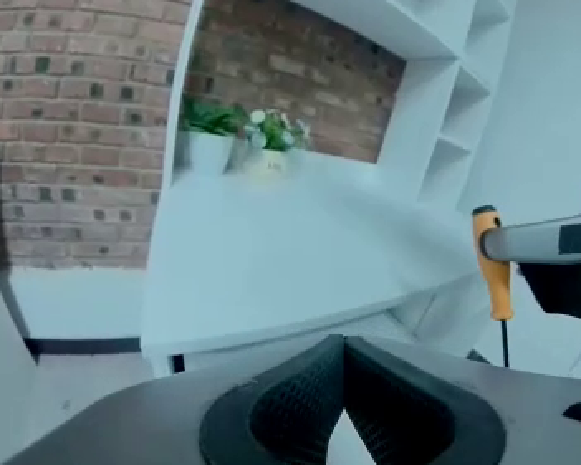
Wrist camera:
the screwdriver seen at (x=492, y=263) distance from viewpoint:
162 mm
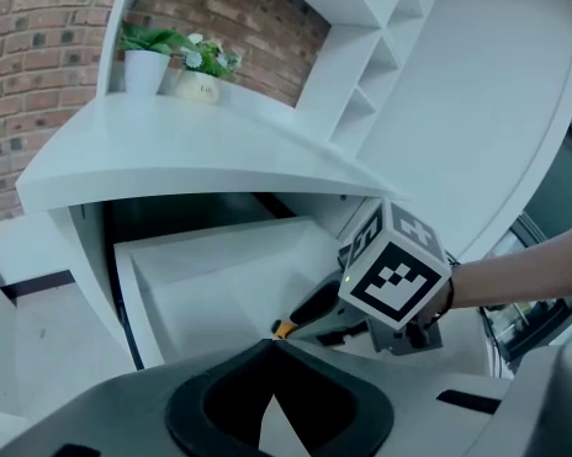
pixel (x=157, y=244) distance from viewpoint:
181 mm
